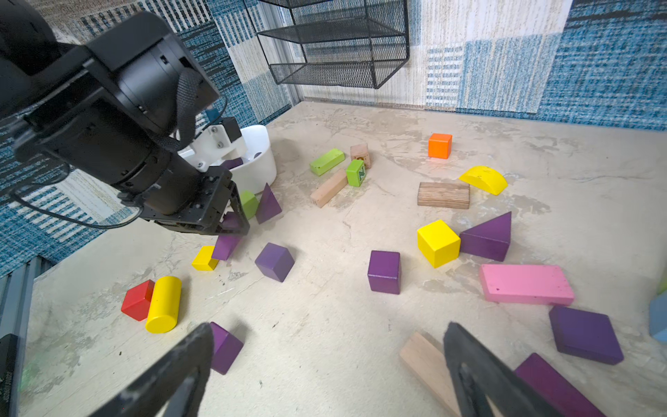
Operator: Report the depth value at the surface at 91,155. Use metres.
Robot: 0.173 metres.
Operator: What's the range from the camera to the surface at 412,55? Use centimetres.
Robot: 48.8 centimetres.
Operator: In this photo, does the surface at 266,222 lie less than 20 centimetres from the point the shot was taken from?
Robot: No.
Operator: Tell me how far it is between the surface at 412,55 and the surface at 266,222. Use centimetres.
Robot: 43.5 centimetres.
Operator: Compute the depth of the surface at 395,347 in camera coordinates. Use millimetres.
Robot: 209 millimetres.
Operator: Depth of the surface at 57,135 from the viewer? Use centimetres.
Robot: 15.7 centimetres.
